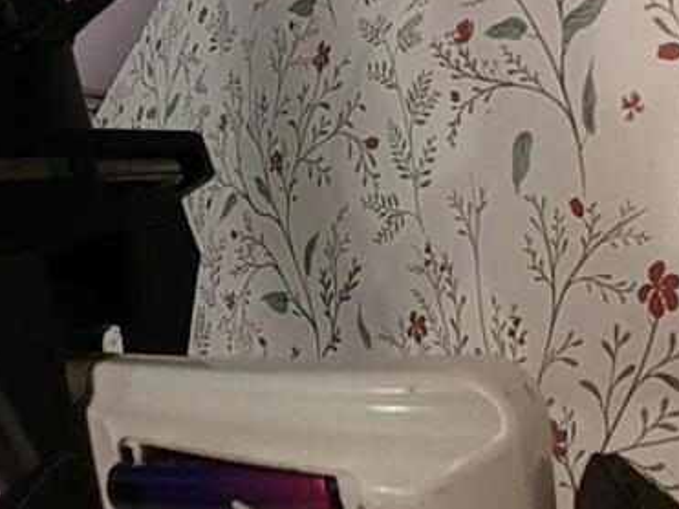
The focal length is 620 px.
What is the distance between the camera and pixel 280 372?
0.099 meters

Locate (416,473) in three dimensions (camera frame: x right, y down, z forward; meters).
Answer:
(0.010, 0.029, 0.080)

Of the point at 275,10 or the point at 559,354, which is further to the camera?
the point at 275,10

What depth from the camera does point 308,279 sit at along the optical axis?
36.8 centimetres

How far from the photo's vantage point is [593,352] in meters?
0.224

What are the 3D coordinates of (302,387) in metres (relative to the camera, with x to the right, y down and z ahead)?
(-0.006, 0.020, 0.095)

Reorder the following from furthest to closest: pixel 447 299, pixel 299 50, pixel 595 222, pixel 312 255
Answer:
pixel 299 50 → pixel 312 255 → pixel 447 299 → pixel 595 222

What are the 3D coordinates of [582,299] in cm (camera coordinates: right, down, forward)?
(9.3, 1.9, 22.9)

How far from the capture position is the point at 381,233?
1.057ft

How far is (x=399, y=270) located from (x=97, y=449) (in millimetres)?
208

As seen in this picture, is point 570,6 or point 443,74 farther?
point 443,74

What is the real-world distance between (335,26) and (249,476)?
32.0cm

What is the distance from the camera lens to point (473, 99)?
0.909ft

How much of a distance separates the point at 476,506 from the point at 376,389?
22 mm

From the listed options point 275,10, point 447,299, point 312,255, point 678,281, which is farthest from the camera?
point 275,10

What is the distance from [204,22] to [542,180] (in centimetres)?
38.4

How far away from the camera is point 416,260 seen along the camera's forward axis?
0.300m

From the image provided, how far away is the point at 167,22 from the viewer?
593 mm

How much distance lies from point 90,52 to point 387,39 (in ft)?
1.833

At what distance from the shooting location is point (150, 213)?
0.467ft

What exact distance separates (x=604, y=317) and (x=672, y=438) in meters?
0.053

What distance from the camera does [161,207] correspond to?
0.475ft

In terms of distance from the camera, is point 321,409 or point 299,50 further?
point 299,50
